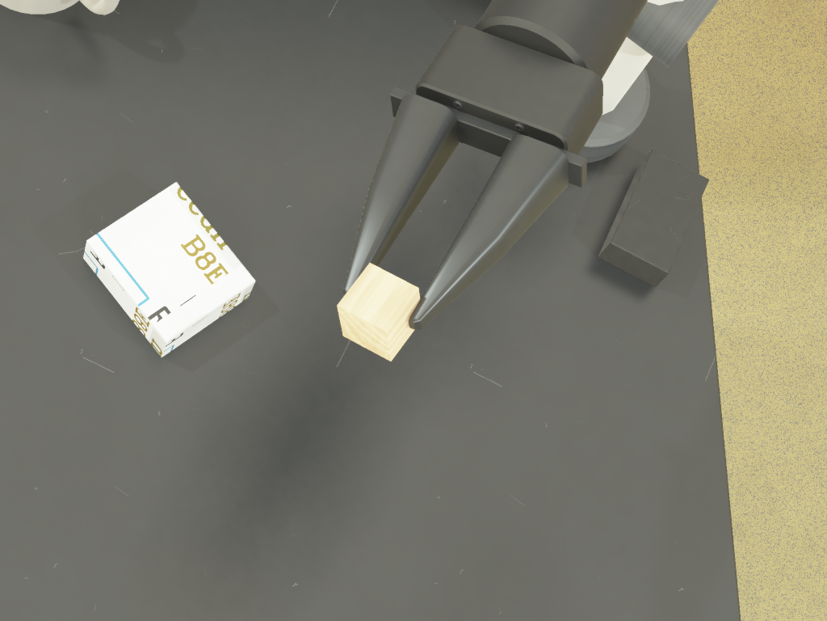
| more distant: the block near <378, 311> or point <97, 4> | Point <97, 4>. |
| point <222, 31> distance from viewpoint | 1.3 meters. |
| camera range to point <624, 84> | 1.3 meters. |
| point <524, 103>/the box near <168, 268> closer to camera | Point <524, 103>. |
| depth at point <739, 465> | 2.3 meters. |
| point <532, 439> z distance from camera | 1.3 meters. |
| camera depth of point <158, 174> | 1.3 meters. |
